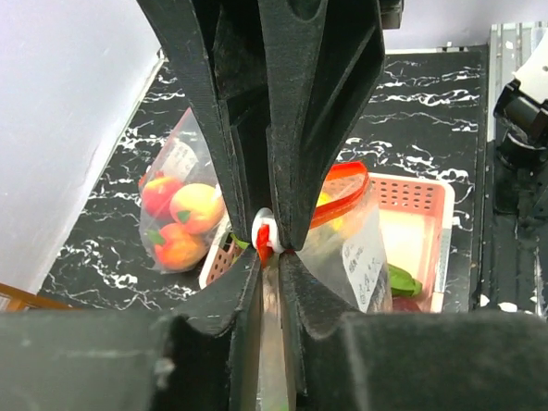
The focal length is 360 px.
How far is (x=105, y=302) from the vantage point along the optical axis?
605 mm

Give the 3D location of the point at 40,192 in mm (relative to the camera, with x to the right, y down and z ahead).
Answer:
(-436, -25, 670)

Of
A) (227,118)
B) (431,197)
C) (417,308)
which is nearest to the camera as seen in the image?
(227,118)

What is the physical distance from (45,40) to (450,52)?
74.7 cm

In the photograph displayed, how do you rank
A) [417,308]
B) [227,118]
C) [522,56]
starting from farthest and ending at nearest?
[522,56] > [417,308] > [227,118]

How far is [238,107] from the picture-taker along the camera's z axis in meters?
0.115

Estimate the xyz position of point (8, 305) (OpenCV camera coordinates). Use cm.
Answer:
(-33.7, 12.6, 45.5)

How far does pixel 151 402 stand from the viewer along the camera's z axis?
0.097ft

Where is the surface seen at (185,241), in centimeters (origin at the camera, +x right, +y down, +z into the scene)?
(-13.1, 5.3, 53.8)

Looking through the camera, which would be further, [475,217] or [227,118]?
[475,217]

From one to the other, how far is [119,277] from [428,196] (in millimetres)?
510

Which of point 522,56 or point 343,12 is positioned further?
point 522,56

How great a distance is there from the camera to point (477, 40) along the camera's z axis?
2.225 feet

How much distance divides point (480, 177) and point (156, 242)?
0.496 metres

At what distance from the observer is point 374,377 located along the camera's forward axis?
0.030 meters

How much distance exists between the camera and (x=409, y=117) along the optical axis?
620 mm

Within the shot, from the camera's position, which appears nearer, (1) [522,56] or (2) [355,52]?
(2) [355,52]

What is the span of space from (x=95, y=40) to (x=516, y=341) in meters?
0.897

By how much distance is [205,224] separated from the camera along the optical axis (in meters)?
0.522

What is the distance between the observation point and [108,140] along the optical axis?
792 mm

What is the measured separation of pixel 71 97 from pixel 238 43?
738mm

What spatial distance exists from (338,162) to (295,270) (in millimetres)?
523

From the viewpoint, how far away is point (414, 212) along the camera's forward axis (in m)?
0.519
